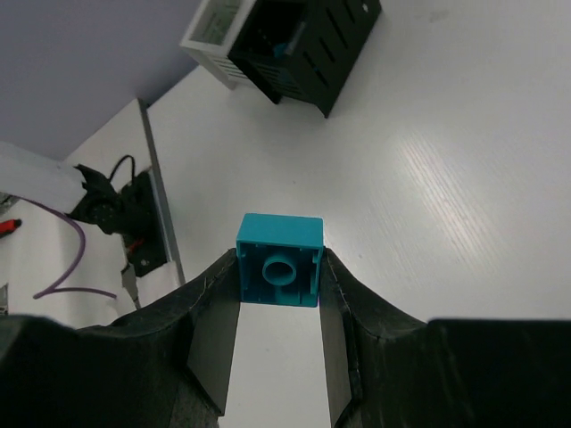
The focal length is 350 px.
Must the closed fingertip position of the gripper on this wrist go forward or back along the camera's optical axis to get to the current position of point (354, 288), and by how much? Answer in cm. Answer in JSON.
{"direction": "back", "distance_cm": 5.2}

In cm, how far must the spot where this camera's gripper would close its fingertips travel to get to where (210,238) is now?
44.1

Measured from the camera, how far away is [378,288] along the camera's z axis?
0.424m

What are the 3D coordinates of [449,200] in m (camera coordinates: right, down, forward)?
(0.184, -0.014, 0.410)

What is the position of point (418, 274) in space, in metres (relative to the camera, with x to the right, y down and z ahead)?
(0.147, 0.072, 0.406)

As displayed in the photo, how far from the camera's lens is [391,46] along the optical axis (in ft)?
1.638

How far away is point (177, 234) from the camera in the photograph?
60.8cm

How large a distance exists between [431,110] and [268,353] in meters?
0.385

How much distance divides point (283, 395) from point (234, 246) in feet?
0.725

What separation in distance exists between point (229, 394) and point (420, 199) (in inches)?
14.44

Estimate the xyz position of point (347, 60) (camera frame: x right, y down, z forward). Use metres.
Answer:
(0.079, -0.219, 0.503)

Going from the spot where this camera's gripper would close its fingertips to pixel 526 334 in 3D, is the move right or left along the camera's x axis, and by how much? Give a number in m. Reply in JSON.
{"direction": "right", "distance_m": 0.028}

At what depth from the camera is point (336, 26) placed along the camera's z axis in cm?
45.6

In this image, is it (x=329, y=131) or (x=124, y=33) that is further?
(x=124, y=33)

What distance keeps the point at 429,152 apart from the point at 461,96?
0.081 meters

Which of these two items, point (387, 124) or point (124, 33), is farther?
point (124, 33)

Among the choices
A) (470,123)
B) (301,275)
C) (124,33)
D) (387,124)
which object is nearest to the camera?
(301,275)

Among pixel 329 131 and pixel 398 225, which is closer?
pixel 398 225

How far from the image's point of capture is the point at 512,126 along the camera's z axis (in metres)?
0.397

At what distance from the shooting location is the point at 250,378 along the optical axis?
1.555 ft

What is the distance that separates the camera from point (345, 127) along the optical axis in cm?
50.2

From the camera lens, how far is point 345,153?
491 millimetres

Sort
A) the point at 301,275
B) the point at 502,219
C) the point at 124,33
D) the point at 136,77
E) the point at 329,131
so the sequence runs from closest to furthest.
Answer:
1. the point at 301,275
2. the point at 502,219
3. the point at 329,131
4. the point at 124,33
5. the point at 136,77

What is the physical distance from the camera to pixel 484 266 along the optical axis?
376 millimetres

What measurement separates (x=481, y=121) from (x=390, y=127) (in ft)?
0.357

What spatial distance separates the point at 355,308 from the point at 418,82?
45.7 cm

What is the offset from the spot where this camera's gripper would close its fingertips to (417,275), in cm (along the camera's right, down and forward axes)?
(15.0, 5.5, 25.7)
